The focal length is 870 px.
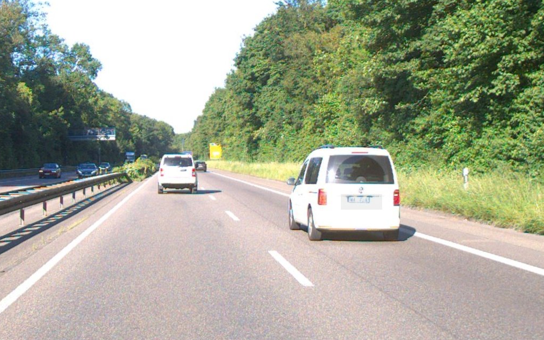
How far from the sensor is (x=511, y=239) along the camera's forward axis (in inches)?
708

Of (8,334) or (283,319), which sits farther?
(283,319)

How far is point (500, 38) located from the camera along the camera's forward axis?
2902cm

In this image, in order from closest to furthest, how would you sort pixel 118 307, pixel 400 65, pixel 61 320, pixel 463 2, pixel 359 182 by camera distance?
1. pixel 61 320
2. pixel 118 307
3. pixel 359 182
4. pixel 463 2
5. pixel 400 65

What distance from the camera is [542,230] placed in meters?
20.2

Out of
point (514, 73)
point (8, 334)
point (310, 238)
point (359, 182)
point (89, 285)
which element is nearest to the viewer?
point (8, 334)

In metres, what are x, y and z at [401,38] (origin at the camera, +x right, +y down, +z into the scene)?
(5.66, -5.50, 38.77)

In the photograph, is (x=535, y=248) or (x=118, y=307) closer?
(x=118, y=307)

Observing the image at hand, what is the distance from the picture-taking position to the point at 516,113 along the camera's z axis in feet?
101

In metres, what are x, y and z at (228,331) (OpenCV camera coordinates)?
(-0.40, 1.41, 7.92)

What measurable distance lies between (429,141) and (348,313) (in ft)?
105

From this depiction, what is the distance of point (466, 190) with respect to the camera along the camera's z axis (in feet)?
86.6

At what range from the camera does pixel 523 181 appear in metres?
25.8

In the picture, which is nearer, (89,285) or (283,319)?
(283,319)

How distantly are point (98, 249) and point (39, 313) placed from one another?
6354mm

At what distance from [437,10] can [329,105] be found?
29318 millimetres

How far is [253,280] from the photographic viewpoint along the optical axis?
11.4m

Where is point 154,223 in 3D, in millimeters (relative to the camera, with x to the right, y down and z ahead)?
(-2881, 1257, 21077)

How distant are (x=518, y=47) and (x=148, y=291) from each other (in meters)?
21.9

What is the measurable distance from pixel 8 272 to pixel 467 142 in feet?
84.9

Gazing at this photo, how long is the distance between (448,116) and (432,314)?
96.1 ft

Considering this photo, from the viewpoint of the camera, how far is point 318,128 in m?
78.8

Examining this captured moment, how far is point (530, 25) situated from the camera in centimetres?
2944
